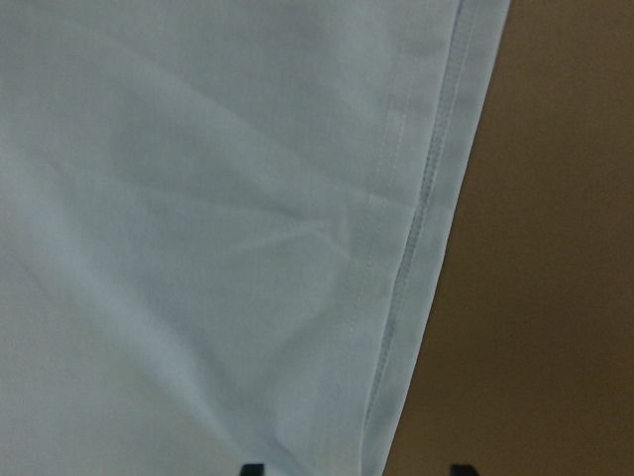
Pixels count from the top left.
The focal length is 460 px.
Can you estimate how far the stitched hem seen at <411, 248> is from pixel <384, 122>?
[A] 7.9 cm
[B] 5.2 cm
[B]
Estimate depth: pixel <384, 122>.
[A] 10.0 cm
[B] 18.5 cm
[B]
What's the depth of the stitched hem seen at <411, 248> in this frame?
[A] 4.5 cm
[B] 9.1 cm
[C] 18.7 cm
[C]
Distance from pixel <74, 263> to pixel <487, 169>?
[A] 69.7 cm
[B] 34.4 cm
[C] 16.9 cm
[C]
